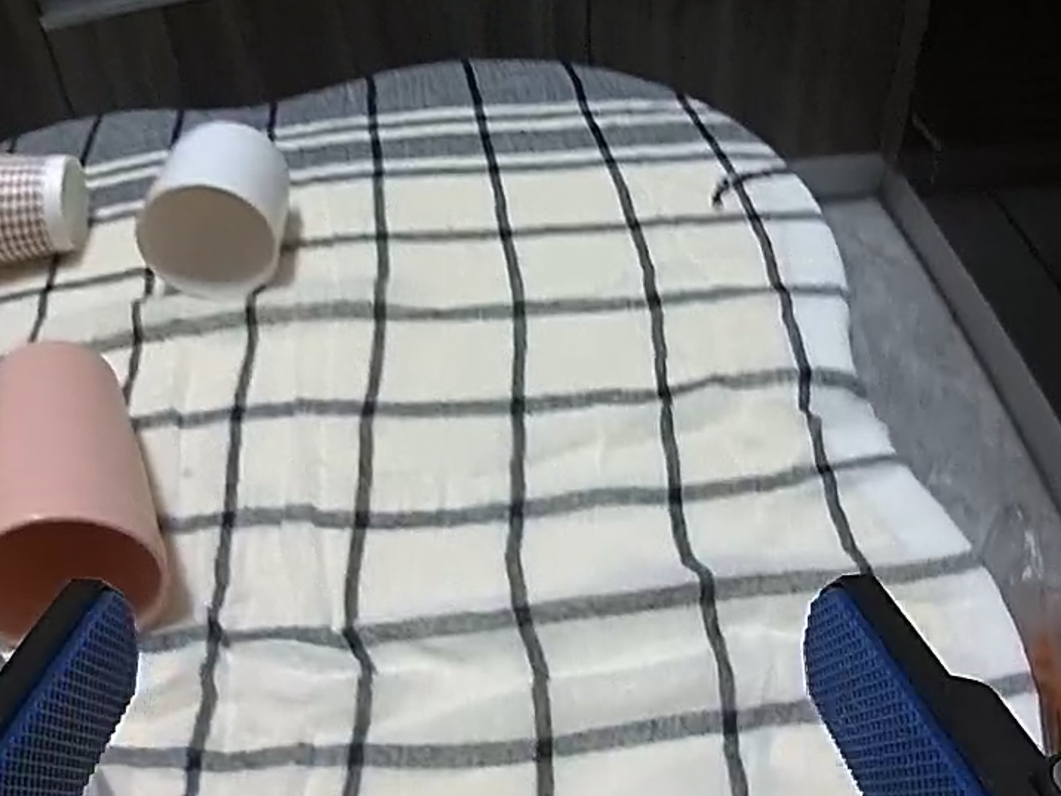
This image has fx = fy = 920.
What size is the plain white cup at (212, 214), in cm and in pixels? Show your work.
Actual size ≈ 8.4 cm
Edge pixels: (198, 296), (228, 122)
Apparent size = √((228 - 198)² + (296 - 122)²) = 177 px
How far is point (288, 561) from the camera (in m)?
0.326
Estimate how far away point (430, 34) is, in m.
0.949
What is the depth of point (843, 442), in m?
0.340
